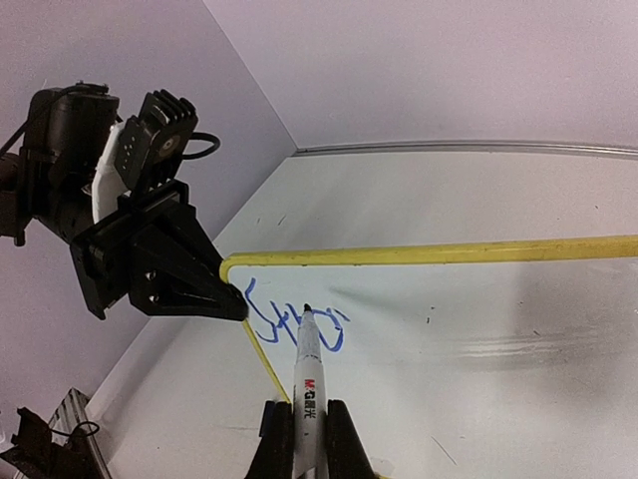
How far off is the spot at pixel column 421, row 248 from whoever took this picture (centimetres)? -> 12.6 cm.
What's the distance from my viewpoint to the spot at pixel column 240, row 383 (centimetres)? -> 39.6 cm.
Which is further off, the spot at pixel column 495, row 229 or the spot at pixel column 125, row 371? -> The spot at pixel column 125, row 371.
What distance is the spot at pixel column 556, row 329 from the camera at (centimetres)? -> 10.6 cm.
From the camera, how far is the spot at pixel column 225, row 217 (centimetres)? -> 73.1 cm.
